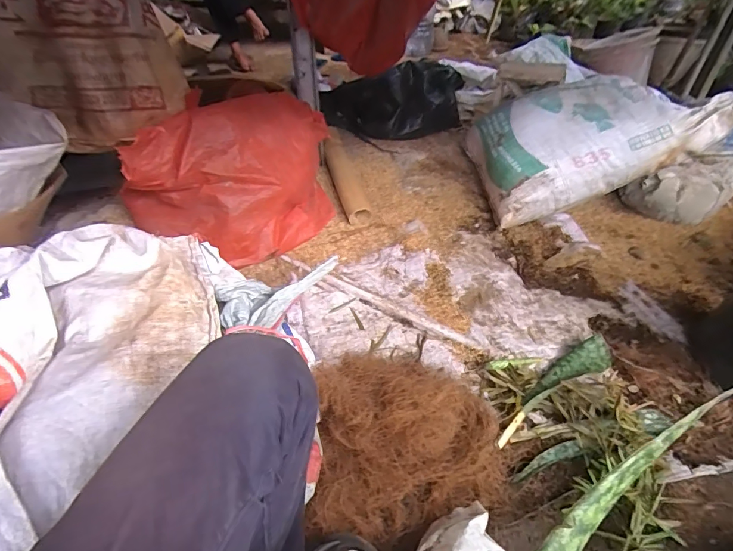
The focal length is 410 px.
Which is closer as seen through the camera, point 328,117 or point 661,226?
point 661,226

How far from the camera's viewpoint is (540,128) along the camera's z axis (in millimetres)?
1197

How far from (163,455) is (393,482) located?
1.496ft

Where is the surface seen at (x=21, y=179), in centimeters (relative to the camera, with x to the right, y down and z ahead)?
(-64.4, -17.9, 77.9)

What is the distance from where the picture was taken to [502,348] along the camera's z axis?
0.93m

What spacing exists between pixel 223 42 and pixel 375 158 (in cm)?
123.8

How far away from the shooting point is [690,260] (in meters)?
1.15

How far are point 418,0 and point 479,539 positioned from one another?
1.30 m

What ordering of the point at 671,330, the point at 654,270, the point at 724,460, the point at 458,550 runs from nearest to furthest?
1. the point at 458,550
2. the point at 724,460
3. the point at 671,330
4. the point at 654,270

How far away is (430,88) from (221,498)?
1539 millimetres

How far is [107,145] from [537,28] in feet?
7.96

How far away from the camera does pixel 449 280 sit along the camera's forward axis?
1.09 meters

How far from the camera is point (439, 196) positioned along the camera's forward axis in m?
1.41

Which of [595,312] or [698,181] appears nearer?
[595,312]

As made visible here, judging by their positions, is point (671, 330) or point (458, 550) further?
point (671, 330)

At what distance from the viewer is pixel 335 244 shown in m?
1.19

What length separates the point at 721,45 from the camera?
5.050 feet

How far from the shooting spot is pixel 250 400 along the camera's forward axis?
33.6 cm

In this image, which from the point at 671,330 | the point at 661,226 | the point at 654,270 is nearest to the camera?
the point at 671,330

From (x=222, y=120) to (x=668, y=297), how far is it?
1.20 metres

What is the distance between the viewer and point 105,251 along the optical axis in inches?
28.59

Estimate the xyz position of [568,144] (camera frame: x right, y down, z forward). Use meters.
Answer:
(0.575, -0.373, 1.166)

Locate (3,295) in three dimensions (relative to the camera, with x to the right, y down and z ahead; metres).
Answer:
(-0.583, 0.032, 0.670)
